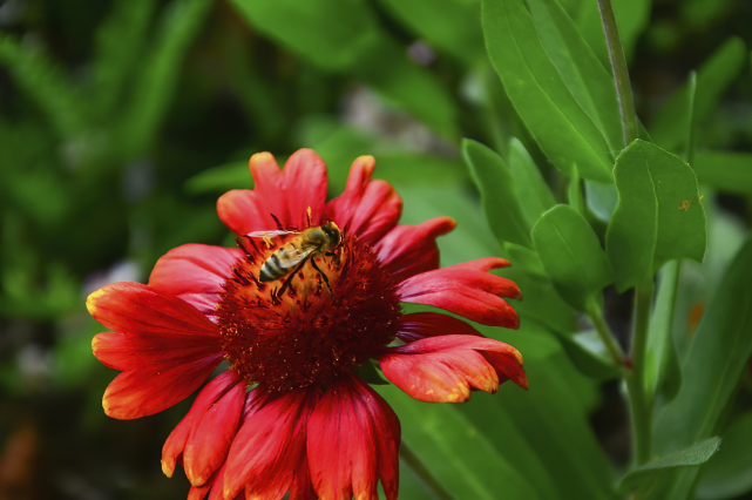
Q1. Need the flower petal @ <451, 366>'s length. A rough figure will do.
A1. 2 centimeters.

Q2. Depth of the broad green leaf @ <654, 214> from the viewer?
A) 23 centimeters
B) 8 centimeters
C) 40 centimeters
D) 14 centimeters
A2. D)

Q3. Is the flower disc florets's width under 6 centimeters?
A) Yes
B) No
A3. A)

